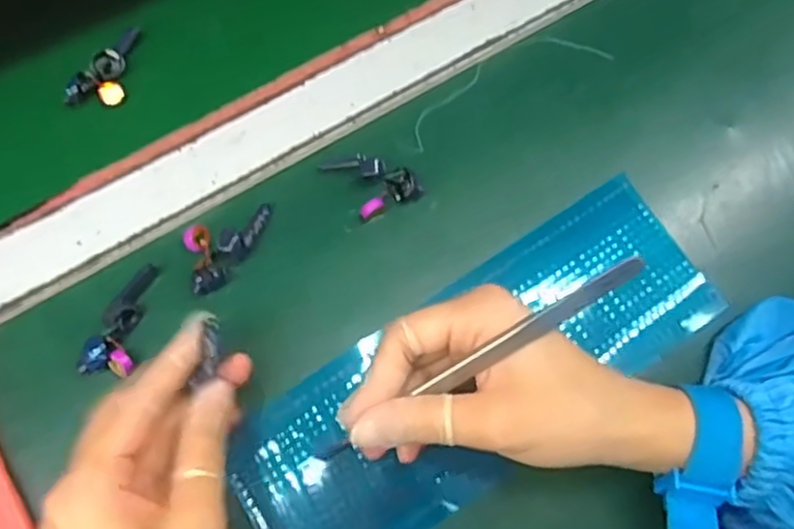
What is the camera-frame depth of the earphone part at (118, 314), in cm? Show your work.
Edges: (149, 264), (118, 376)
True size across the view ~ 5.4 cm
Size in pixels = sqrt((149 - 118)**2 + (376 - 264)**2) = 116 px
Focal length ~ 690 px
Depth = focal length * true size / size in pixels = 690 * 5.4 / 116 = 32.1 cm
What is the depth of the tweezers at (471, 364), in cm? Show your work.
Edges: (321, 460), (643, 260)
True size across the view ~ 15.5 cm
Size in pixels = sqrt((643 - 321)**2 + (460 - 260)**2) = 379 px
Depth = focal length * true size / size in pixels = 690 * 15.5 / 379 = 28.2 cm
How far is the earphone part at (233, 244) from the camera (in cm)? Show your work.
Edges: (183, 241), (273, 213)
True size across the view ~ 4.6 cm
Size in pixels = sqrt((273 - 183)**2 + (241 - 213)**2) = 94 px
Depth = focal length * true size / size in pixels = 690 * 4.6 / 94 = 33.8 cm
